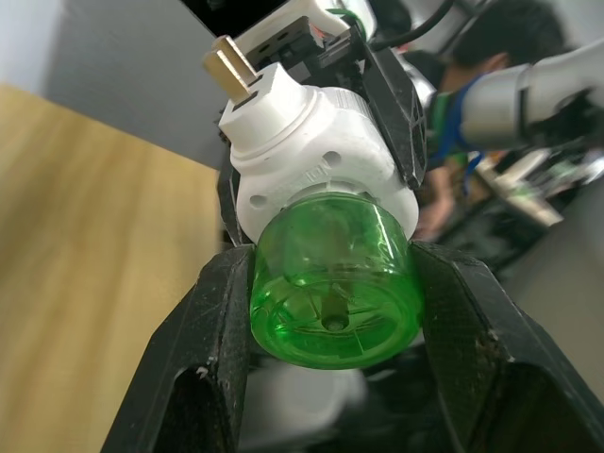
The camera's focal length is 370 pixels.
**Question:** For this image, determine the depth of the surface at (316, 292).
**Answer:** 86 millimetres

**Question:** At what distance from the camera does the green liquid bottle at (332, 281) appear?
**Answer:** 84 millimetres

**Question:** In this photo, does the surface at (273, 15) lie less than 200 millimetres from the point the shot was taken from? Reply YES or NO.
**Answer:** YES

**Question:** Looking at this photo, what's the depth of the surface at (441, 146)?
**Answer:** 323 millimetres

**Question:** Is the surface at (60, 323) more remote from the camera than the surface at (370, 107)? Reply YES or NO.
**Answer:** YES

